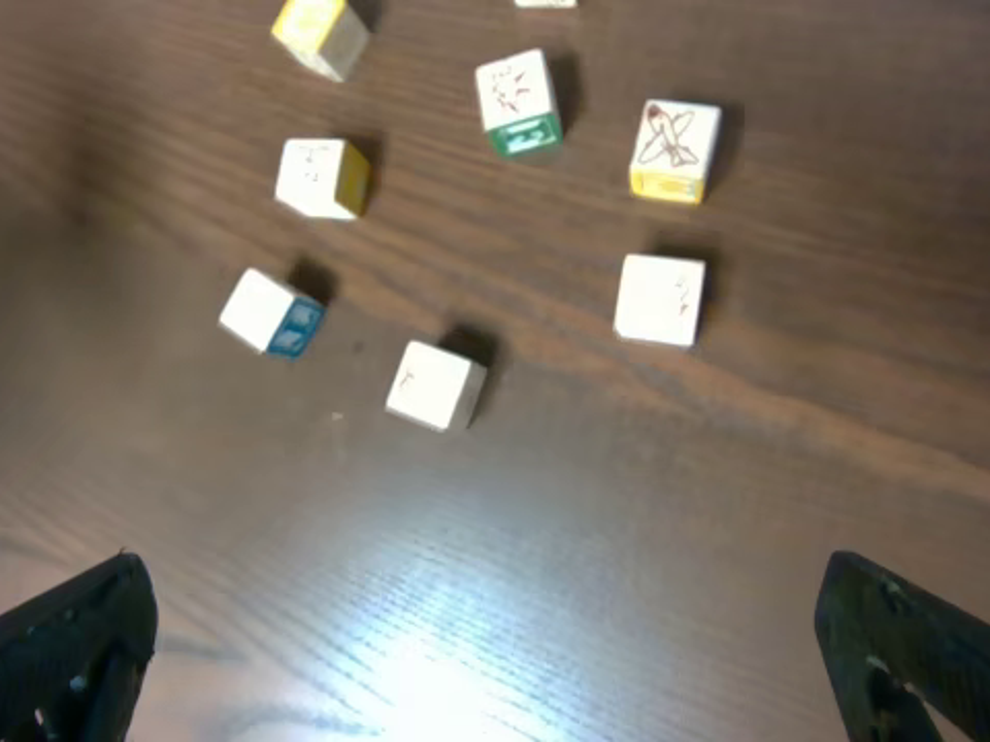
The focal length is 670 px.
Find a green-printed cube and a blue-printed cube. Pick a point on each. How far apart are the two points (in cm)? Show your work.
Green-printed cube: at (514, 89), depth ≈ 28.7 cm
Blue-printed cube: at (271, 316), depth ≈ 30.7 cm
Gap in the image plane ≈ 14.6 cm
Depth gap = 30.7 - 28.7 = 2.0 cm
Total distance = √(gap in the image plane² + depth gap²) = √(14.6² + 2.0²) = 14.7 cm
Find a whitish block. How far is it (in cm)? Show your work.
Pixel: (661, 285)
Edges: (654, 340), (664, 258)
Size in pixels = √((664 - 654)² + (340 - 258)²) = 83 px
Physical size ≈ 3.2 cm
Distance from the camera = focal length · physical size / size in pixels = 670 · 3.2 / 83 = 25.8 cm
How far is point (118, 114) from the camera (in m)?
0.389
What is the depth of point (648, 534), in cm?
27.8
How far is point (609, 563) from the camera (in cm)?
28.1
